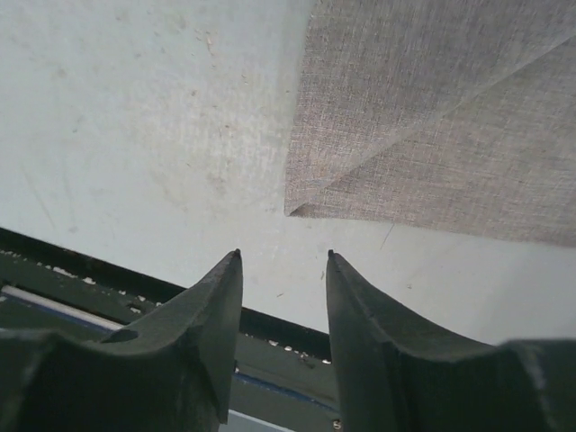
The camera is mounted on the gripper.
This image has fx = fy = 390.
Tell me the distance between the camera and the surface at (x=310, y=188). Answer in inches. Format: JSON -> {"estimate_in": 9.3}
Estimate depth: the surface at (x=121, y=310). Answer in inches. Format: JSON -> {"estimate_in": 13.5}
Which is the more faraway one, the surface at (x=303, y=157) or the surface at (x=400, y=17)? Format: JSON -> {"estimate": "surface at (x=303, y=157)"}
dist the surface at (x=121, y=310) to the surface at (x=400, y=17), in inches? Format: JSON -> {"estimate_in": 12.3}
